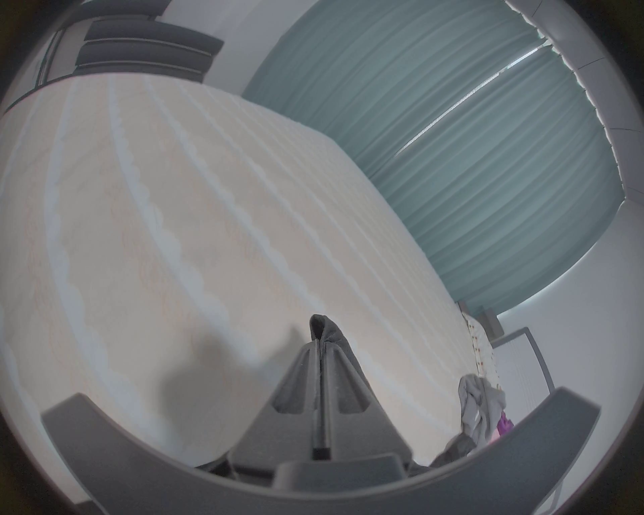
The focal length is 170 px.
camera proximity the surface at (x=424, y=239) vs the surface at (x=279, y=351) = The surface at (x=279, y=351)
depth to the surface at (x=319, y=98) = 1117 mm
camera depth of the surface at (x=459, y=144) = 871 mm
dist the surface at (x=319, y=98) to the surface at (x=271, y=258) = 1625 mm
the surface at (x=202, y=333) range from camera = 91 mm
the surface at (x=271, y=258) distance from lens = 162 mm
the surface at (x=192, y=376) depth (from camera) = 73 mm
